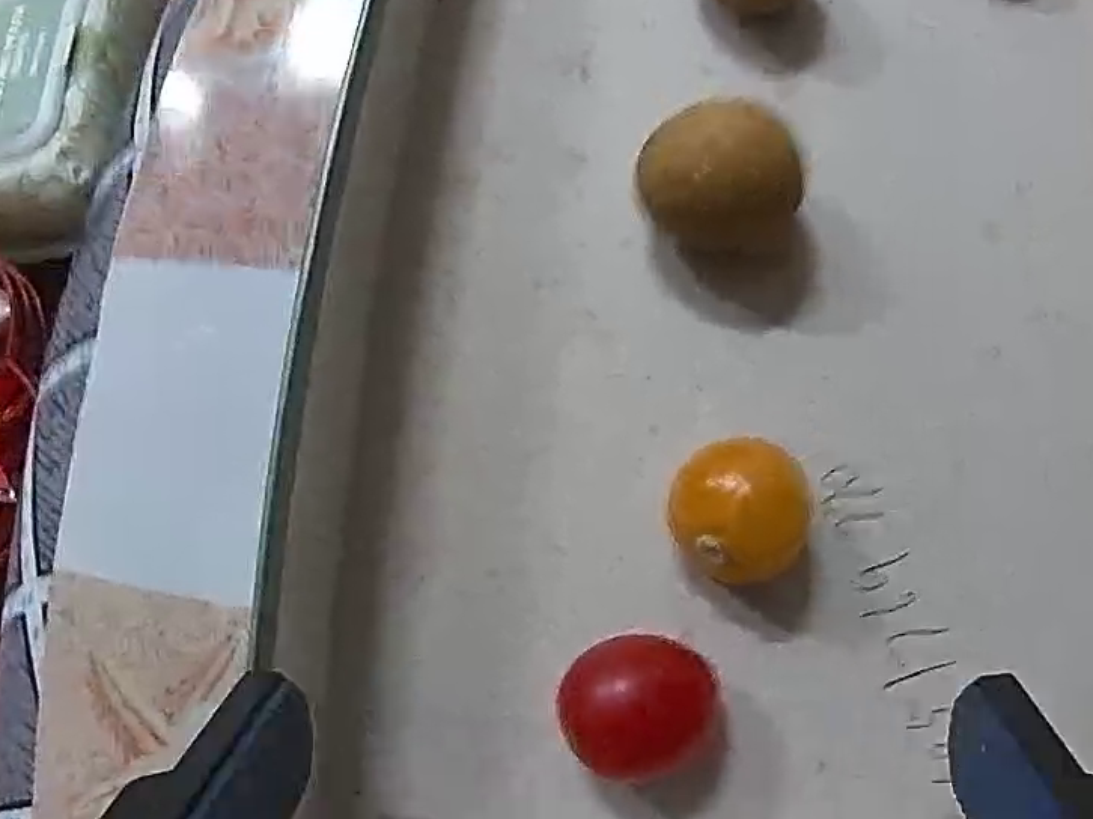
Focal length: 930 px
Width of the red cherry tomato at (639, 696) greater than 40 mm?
Nope.
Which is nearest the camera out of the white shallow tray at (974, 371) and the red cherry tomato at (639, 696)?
The red cherry tomato.
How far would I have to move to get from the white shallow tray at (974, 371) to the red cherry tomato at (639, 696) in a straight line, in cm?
Approximately 8.3 cm.
